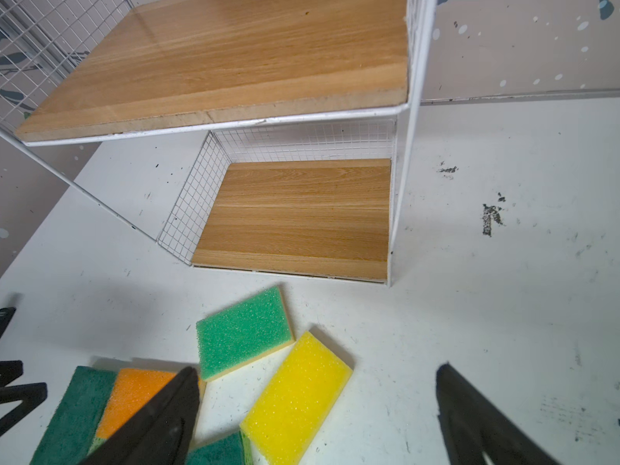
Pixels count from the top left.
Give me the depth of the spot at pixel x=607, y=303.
272 millimeters
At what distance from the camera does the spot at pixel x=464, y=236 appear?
340 millimeters
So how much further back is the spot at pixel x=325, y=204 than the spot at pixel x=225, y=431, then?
96 millimeters
